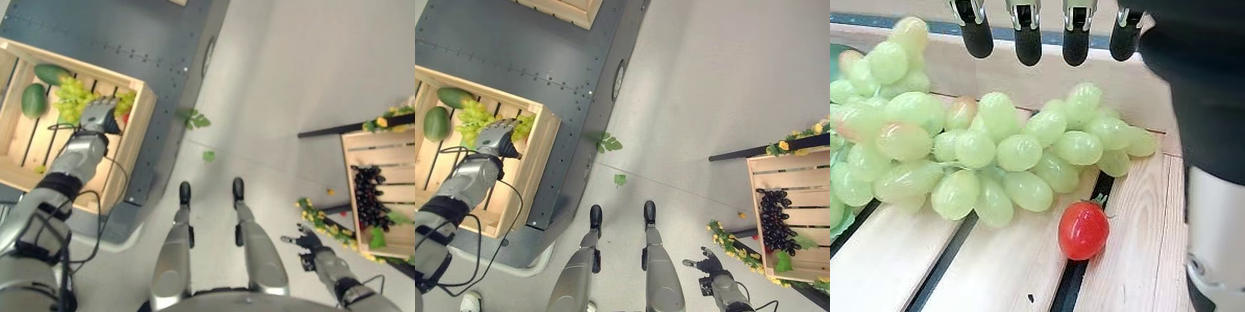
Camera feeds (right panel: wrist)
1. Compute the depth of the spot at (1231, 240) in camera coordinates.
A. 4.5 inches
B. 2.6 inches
B
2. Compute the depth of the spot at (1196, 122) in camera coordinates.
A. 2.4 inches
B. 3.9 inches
A
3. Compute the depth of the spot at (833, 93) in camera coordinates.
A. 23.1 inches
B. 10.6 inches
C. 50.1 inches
B
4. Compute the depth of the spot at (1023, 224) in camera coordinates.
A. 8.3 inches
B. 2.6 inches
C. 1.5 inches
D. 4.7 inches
A
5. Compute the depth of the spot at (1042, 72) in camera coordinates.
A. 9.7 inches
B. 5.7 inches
A
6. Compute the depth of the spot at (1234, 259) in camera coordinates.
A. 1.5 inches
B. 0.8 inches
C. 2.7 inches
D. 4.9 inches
C
